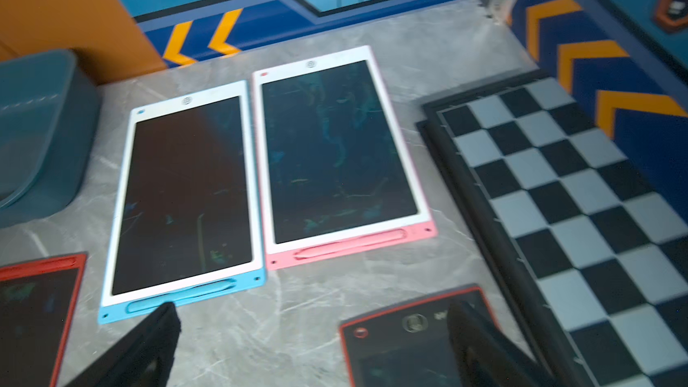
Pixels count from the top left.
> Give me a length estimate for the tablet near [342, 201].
28.1 cm
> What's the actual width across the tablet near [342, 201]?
19.2 cm
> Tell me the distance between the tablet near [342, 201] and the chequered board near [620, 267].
24.9 cm
